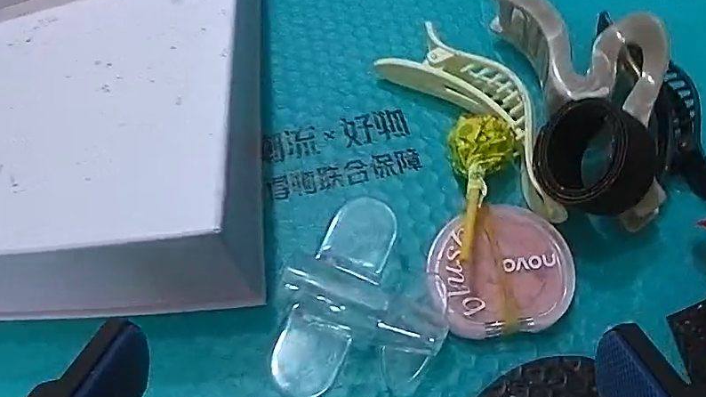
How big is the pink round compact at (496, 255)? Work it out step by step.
Real span ≈ 4.6 cm
Edge pixels: (480, 212), (524, 330)
Span in pixels = √((524 - 480)² + (330 - 212)²) = 126 px
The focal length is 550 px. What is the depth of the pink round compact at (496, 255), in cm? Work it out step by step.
Distance = focal length · real span / span in pixels = 550 · 4.6 / 126 = 20.1 cm
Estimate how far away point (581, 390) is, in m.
0.175
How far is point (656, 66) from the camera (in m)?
0.207
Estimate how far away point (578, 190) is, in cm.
18.0
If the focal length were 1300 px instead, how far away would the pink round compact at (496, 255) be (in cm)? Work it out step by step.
Distance = focal length · real span / span in pixels = 1300 · 4.6 / 126 = 47.5 cm
